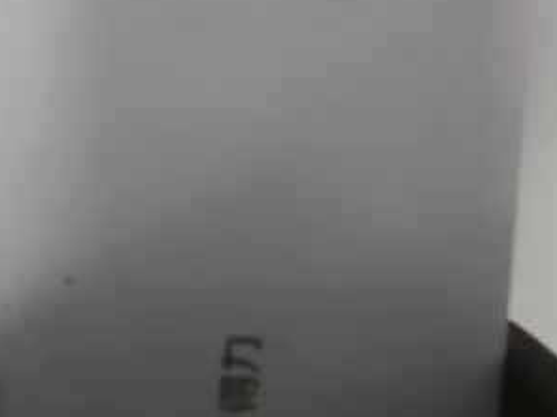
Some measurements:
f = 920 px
i need the depth for the eraser at [236, 116]
Approximately 103 mm
Estimate the distance that separates the eraser at [236, 116] and pixel [320, 395].
Approximately 34 mm
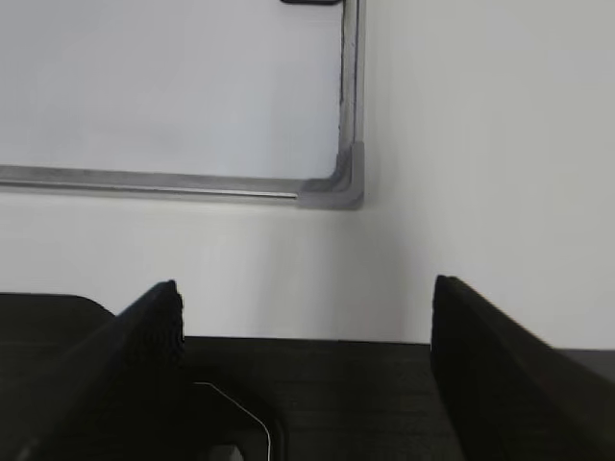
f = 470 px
i need the depth for pixel [499, 23]
Approximately 363 mm
Estimate the distance that separates pixel [499, 23] and pixel [88, 181].
Approximately 321 mm
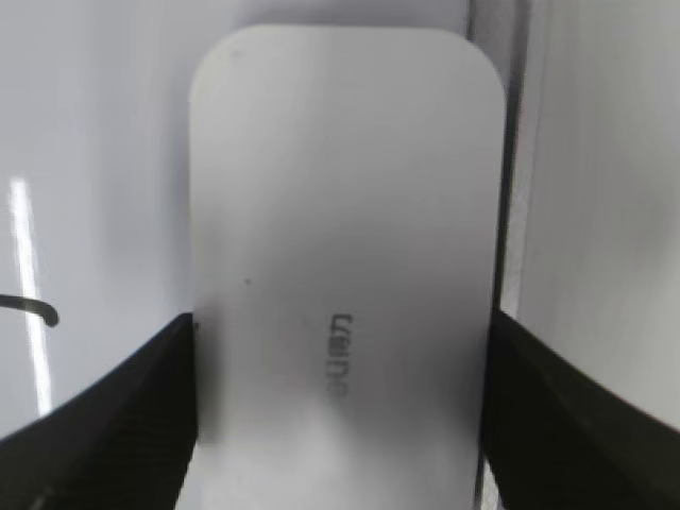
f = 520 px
i need the depth for the eraser at [342, 320]
Approximately 108 mm
Estimate the distance that separates the eraser at [342, 320] and pixel [41, 236].
Approximately 92 mm
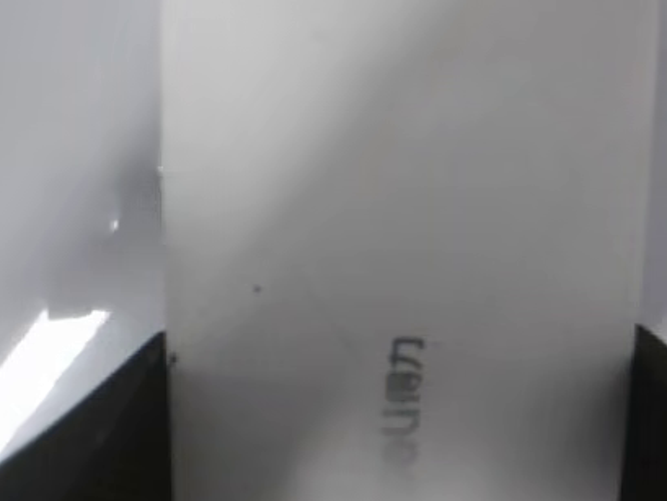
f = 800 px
i need the depth for pixel [628, 137]
Approximately 96 mm
Estimate the distance that separates the eraser at [405, 247] and pixel [390, 449].
Approximately 27 mm
